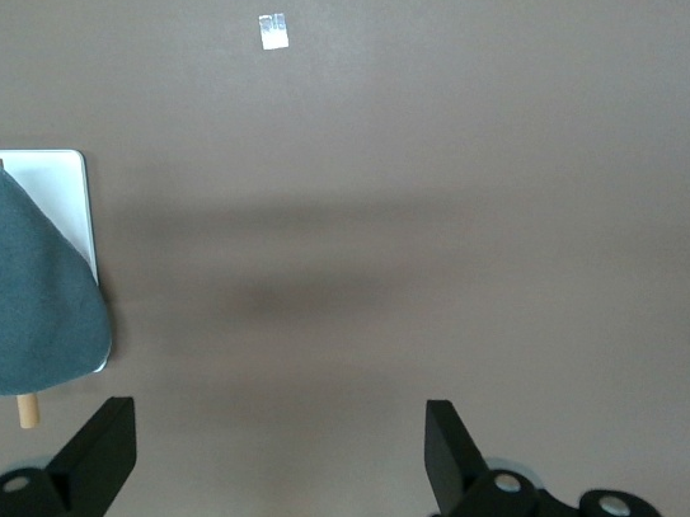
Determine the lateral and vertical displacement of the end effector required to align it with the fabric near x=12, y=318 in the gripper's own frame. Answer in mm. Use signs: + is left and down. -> (+244, +40)
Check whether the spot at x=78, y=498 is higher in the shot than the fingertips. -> no
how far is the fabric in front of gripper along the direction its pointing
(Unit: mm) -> 243
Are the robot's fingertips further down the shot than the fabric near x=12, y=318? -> yes
